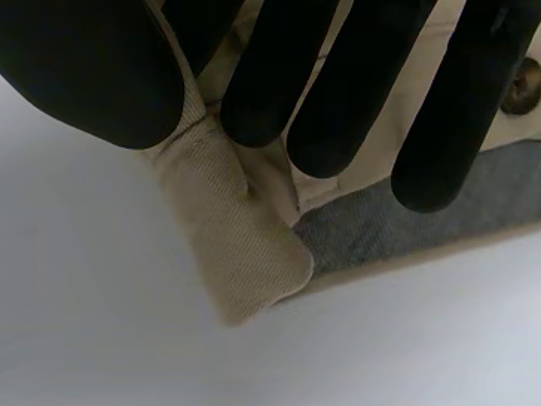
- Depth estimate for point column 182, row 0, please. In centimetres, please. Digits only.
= 13.5
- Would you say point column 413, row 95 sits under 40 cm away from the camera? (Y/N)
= Y
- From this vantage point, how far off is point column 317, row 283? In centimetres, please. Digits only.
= 18.4
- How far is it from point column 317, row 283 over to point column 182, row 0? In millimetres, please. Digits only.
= 94
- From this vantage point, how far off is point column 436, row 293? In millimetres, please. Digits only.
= 196
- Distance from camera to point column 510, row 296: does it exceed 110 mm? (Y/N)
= Y
